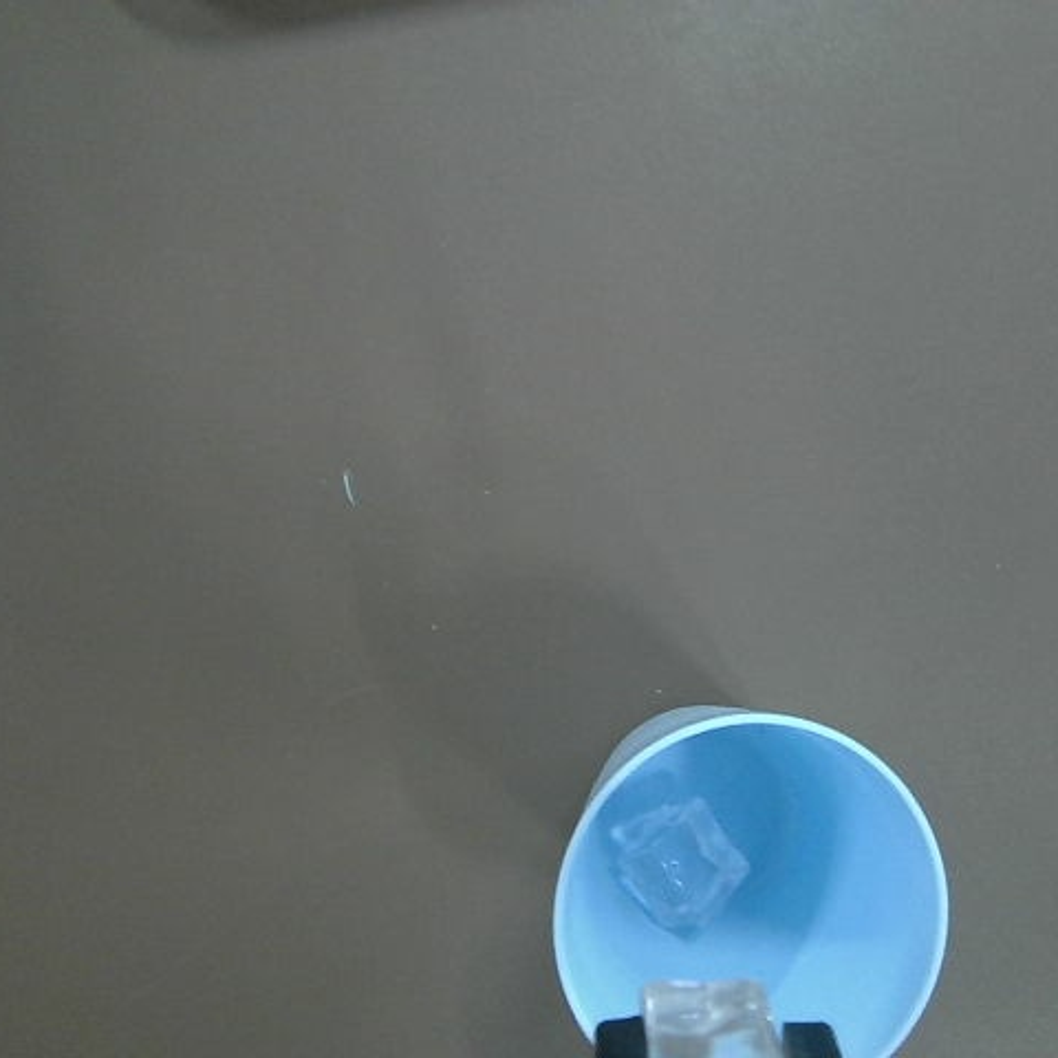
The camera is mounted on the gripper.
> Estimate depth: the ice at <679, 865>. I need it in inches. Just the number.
10.7
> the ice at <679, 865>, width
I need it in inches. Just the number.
1.1
